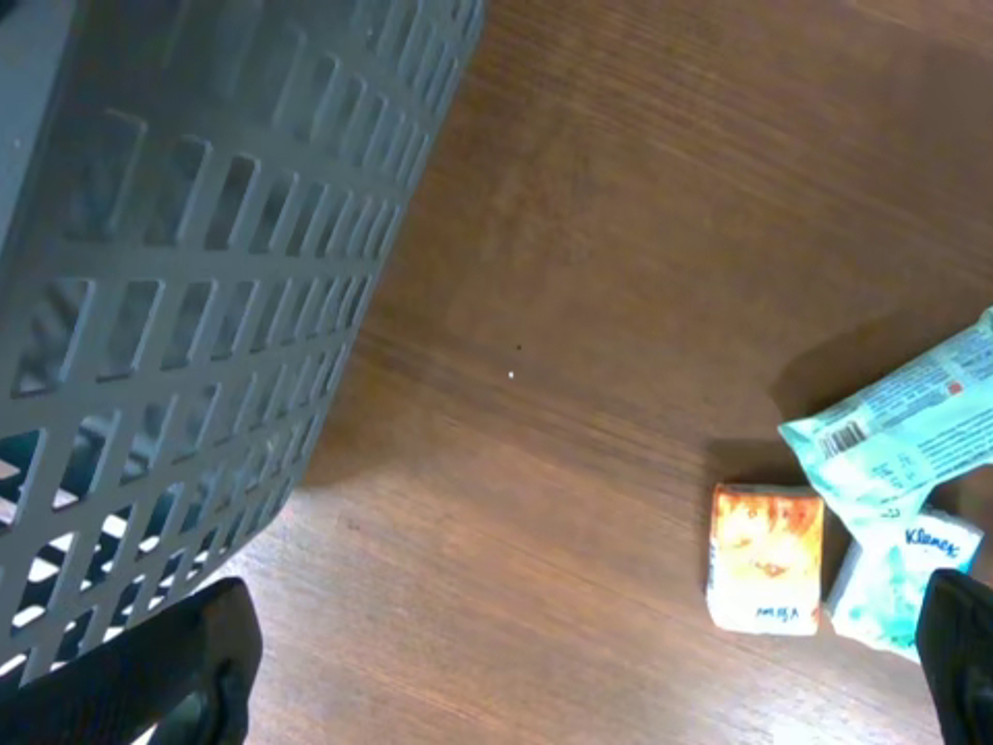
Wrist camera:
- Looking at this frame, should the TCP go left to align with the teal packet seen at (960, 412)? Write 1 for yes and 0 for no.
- 0
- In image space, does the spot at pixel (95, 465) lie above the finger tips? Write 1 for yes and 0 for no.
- 1
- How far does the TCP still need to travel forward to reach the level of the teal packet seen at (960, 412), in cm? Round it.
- 21 centimetres
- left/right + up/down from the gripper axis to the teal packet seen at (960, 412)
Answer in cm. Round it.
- 18 centimetres to the right; 9 centimetres down
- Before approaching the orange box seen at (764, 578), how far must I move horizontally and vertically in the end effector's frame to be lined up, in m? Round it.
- 0.09 metres to the right; 0.17 metres down
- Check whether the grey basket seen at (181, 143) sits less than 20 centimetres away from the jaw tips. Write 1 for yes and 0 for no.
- 1
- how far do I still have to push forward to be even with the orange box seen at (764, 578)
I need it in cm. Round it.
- 19 centimetres
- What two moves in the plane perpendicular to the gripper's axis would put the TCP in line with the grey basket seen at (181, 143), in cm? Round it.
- 10 centimetres to the left; 5 centimetres up
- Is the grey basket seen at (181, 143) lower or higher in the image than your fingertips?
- higher
